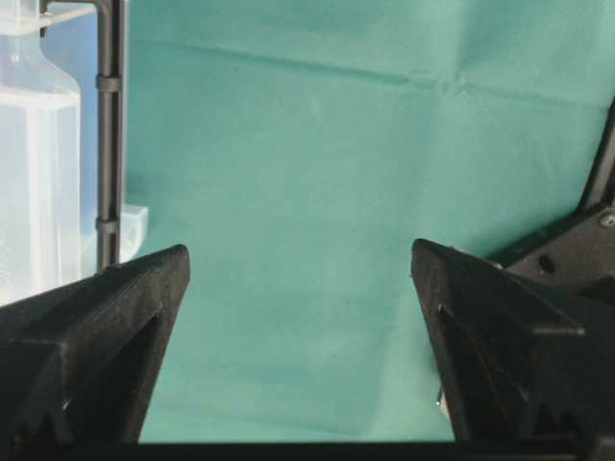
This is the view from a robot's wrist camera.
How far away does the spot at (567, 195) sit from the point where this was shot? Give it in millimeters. The depth is 351 millimeters.
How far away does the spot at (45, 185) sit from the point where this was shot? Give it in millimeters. The depth is 191 millimeters.
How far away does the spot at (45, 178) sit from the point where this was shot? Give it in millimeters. The depth is 190 millimeters.
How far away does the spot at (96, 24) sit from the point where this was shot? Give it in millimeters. The depth is 237 millimeters.
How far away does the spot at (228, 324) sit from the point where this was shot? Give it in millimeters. The depth is 397 millimeters.
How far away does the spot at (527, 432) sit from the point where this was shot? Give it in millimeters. The depth is 100 millimeters.
